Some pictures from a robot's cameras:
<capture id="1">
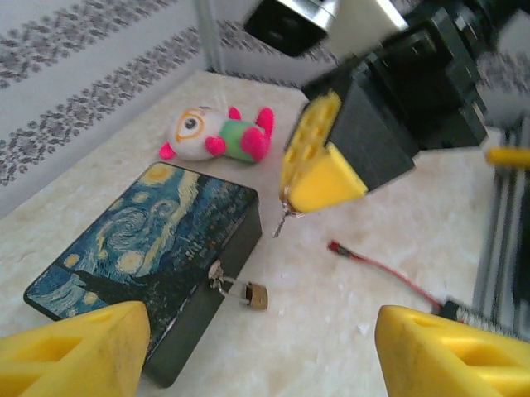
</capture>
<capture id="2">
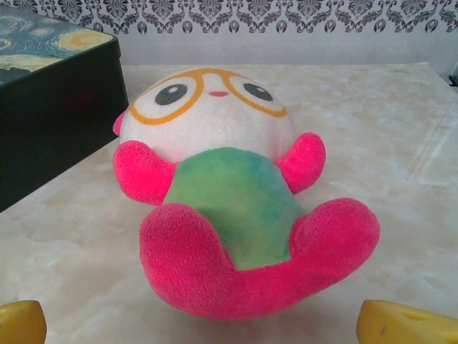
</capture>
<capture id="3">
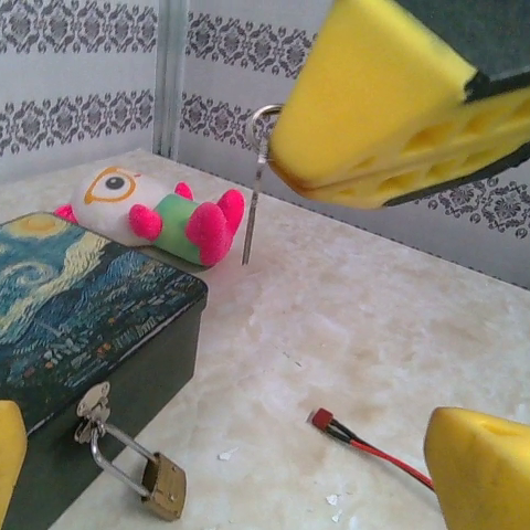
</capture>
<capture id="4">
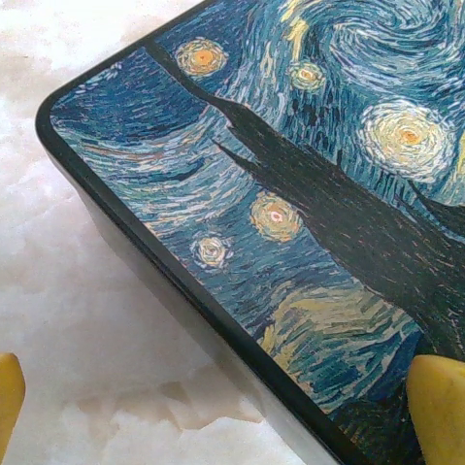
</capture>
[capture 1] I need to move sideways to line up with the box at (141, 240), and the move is fourteen centimetres to the left.
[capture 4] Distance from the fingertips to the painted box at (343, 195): six centimetres.
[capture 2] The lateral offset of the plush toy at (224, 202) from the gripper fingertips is one centimetre to the right.
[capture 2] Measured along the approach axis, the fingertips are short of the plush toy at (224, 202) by seven centimetres.
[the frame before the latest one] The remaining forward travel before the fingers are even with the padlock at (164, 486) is ten centimetres.
